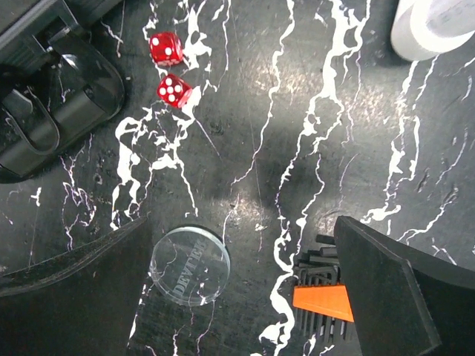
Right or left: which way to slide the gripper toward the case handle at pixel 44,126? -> left
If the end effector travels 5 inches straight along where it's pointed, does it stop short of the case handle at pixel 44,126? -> no
